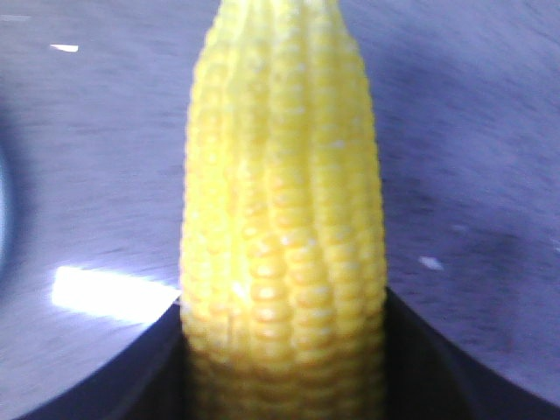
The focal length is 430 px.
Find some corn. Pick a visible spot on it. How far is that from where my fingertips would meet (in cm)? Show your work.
Where the fingertips would meet: at (288, 318), depth: about 11.7 cm
Corn: at (284, 271), depth: about 8.1 cm
Forward = object depth - fingertip depth = 8.1 - 11.7 = -3.6 cm
Right of the fingertips: about -0.2 cm
Down from the fingertips: about -1.8 cm
Total distance = sqrt(forward^2 + right^2 + down^2) = sqrt((-3.6)^2 + (-0.2)^2 + (-1.8)^2) = 4.0 cm
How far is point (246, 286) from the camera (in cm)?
8.1
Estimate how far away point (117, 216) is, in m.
0.216
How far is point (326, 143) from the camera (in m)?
0.085
